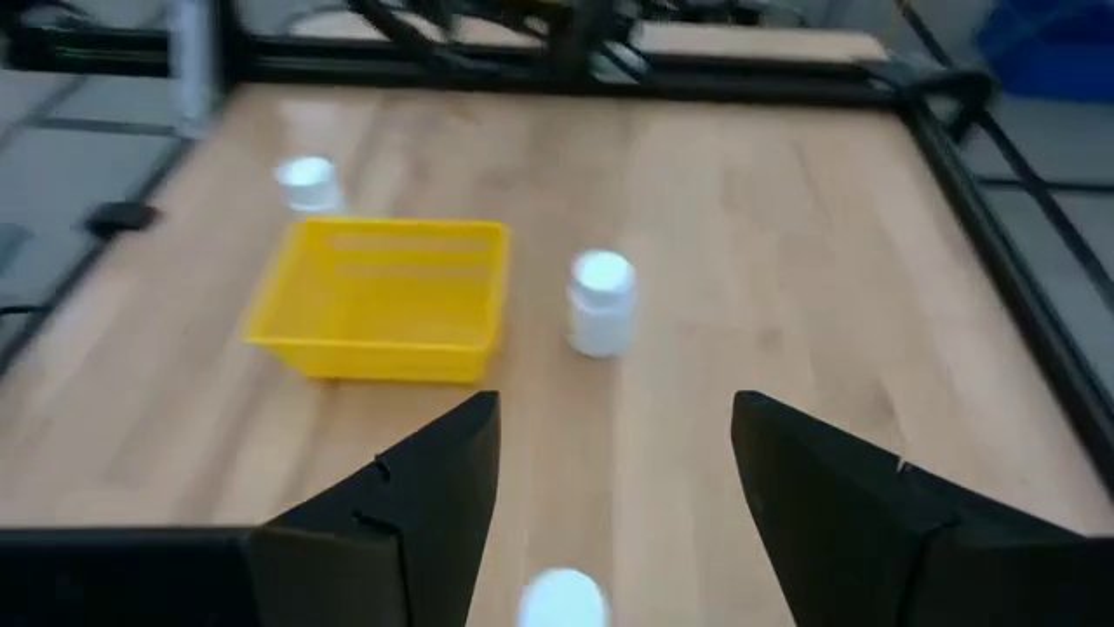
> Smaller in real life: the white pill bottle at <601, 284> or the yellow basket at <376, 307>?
the white pill bottle
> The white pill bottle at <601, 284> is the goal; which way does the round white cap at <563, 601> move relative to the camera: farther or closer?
farther
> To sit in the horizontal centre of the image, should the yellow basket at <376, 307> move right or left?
right
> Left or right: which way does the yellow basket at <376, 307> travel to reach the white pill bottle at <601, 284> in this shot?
right
